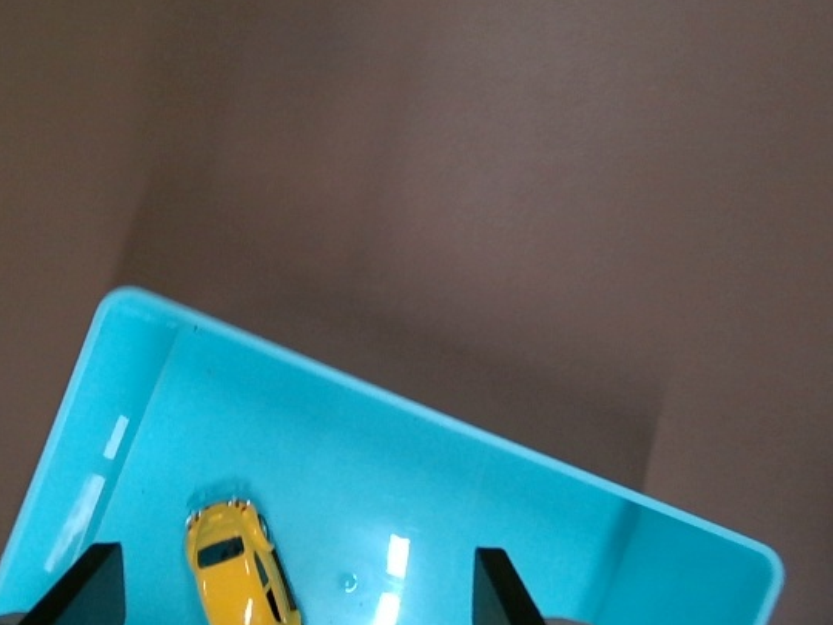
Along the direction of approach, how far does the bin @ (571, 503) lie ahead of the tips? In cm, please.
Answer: Looks like 19.1 centimetres.
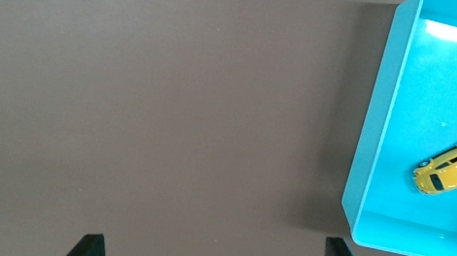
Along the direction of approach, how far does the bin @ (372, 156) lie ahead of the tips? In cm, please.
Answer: Looks like 28.9 centimetres.
